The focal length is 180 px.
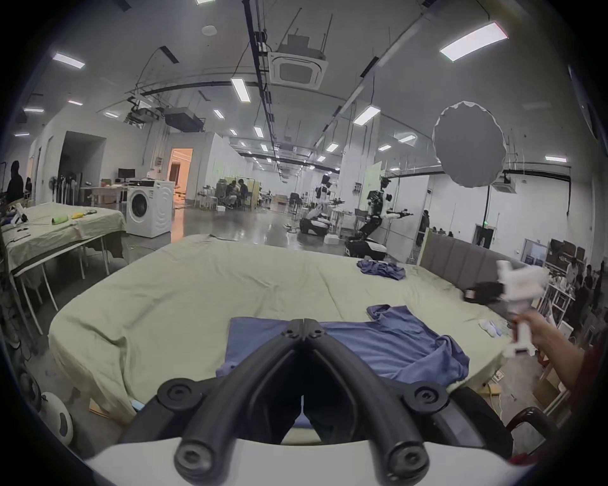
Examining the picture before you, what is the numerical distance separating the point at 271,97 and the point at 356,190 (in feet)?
17.542

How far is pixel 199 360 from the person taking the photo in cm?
27.9

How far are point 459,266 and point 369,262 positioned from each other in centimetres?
75.9

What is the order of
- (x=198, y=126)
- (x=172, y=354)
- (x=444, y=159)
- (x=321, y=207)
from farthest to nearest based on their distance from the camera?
1. (x=198, y=126)
2. (x=321, y=207)
3. (x=444, y=159)
4. (x=172, y=354)

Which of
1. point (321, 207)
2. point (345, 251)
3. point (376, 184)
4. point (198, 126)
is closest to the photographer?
point (345, 251)

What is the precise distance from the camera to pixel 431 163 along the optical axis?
716.7cm

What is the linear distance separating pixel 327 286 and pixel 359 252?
2280 mm

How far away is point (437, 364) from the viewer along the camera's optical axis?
31.0 centimetres

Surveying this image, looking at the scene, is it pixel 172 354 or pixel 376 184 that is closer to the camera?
pixel 172 354

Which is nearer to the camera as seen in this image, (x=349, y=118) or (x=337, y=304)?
(x=337, y=304)

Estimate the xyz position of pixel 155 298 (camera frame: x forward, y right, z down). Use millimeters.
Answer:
(406, -451, 166)

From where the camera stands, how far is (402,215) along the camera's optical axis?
2.751 meters

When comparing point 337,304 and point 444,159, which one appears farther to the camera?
point 444,159

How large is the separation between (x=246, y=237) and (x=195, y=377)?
3.165 m

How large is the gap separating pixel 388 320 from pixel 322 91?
7.398m

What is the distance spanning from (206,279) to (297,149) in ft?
28.971

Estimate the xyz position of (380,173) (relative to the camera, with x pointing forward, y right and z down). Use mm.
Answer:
(3628, 1724, -1588)

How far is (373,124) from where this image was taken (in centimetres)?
566.3

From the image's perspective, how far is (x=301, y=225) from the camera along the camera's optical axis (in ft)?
14.704

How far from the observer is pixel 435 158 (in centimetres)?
673.3

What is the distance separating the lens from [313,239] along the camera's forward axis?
13.396 feet

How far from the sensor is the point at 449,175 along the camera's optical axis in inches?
52.80

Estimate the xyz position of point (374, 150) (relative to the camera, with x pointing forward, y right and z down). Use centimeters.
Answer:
(594.5, 267.9, -358.5)
